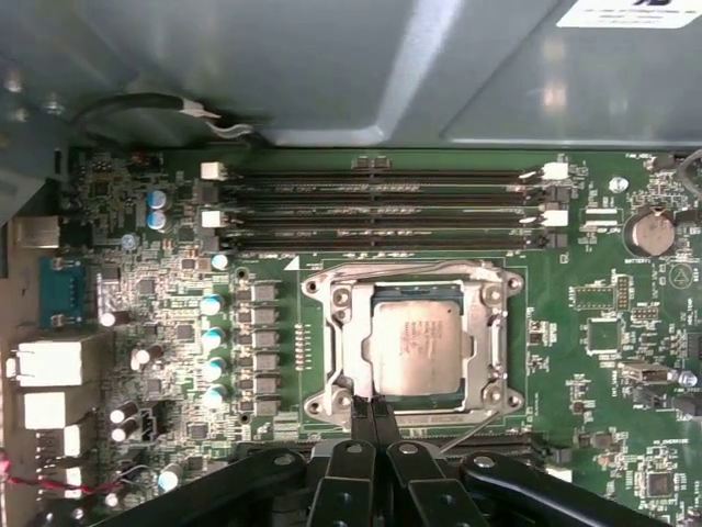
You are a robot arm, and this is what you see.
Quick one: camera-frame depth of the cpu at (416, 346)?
approx. 19.8 cm

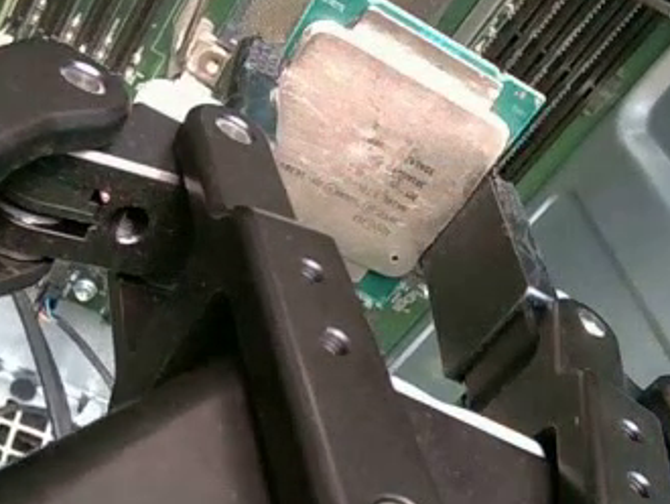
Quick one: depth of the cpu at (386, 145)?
approx. 15.1 cm

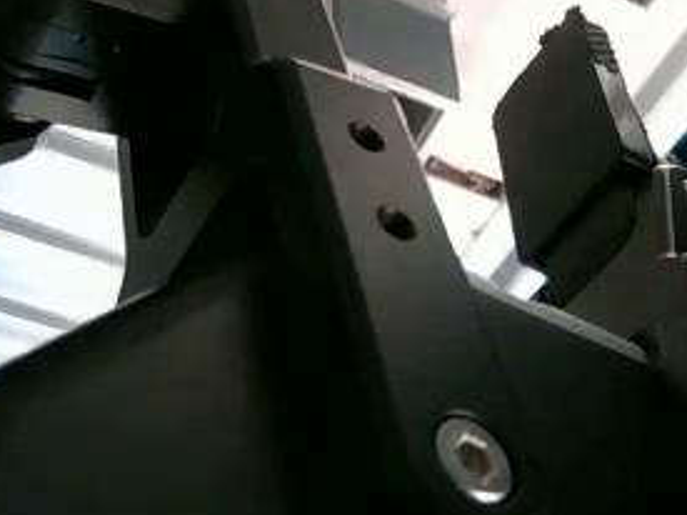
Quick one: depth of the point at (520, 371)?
approx. 9.0 cm

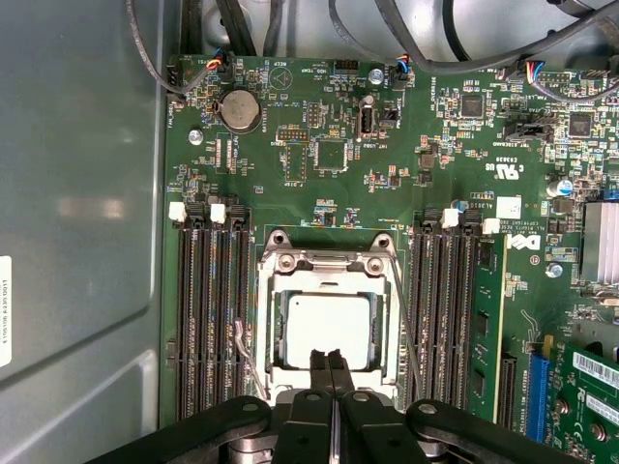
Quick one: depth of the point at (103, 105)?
approx. 15.1 cm

